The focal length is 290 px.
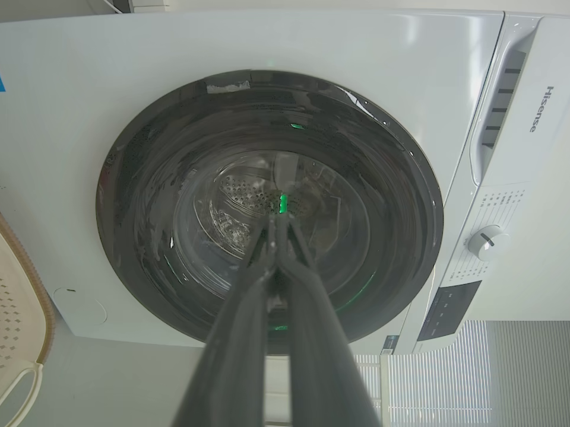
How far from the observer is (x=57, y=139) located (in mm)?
406

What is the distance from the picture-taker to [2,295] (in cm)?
41.7

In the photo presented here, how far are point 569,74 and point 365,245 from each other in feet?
1.11

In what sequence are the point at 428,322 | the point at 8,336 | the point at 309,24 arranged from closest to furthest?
the point at 309,24 < the point at 8,336 < the point at 428,322

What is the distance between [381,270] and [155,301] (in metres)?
0.39

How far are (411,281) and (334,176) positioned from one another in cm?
21.4

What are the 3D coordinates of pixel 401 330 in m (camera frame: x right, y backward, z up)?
(0.243, -0.616, -0.246)

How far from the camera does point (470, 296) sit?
0.56 metres

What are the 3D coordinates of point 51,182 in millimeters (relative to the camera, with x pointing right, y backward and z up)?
(-364, -443, 48)

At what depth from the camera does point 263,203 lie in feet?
1.64

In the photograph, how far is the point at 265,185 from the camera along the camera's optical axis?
0.48 meters

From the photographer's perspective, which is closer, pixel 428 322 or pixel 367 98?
pixel 367 98

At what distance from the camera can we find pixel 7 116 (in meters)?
0.39

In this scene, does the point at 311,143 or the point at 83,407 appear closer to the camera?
the point at 311,143

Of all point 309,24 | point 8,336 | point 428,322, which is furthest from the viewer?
point 428,322

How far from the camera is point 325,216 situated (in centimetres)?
49.4

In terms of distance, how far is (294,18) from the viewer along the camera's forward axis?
0.31 metres

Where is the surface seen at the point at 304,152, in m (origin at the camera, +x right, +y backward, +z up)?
(0.027, -0.387, 0.082)

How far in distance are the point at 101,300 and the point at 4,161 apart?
11.74 inches

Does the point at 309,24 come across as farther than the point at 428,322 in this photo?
No

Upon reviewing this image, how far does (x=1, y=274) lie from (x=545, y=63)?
76.6cm

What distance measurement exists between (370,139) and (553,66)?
0.772 feet

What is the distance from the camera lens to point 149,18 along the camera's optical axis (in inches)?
12.71
